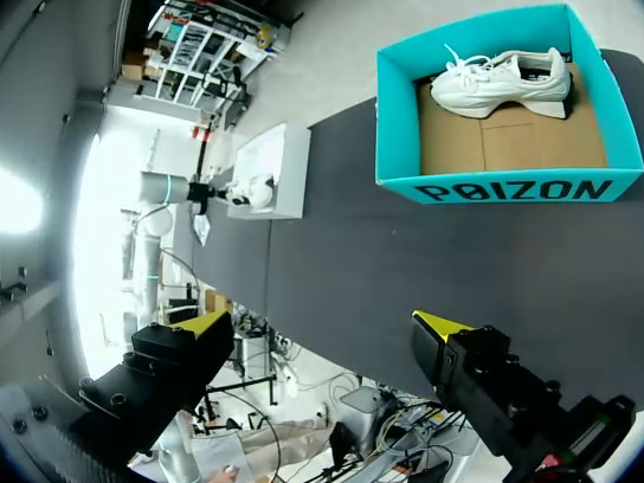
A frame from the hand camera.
How far is it from the white shoebox located at column 272, row 166 over to the spot at column 534, row 185? Report lengths in metres. Leave out the unit.
0.85
The spot at column 340, row 39 is how far from the teal shoebox located at column 509, row 190? Report lengths in metres. Leave out the unit.
2.45
Which has the larger distance to the camera, the white shoebox located at column 272, row 166 or the teal shoebox located at column 509, row 190?
white shoebox
I'd like the distance from the camera to the spot at column 292, row 316. Report lengths in metres. Leave out the unit.
0.77
distance from camera to the spot at column 168, row 58? Report lengths in metres. Leave out the unit.
2.64
What's the front-to-back distance from the spot at column 534, row 185 to the spot at column 181, row 162, relative to the camera? Report lengths in metres. Leave out the unit.
3.89
Which is nearest the camera out of the spot at column 361, row 21 and the spot at column 287, row 71?
spot at column 361, row 21
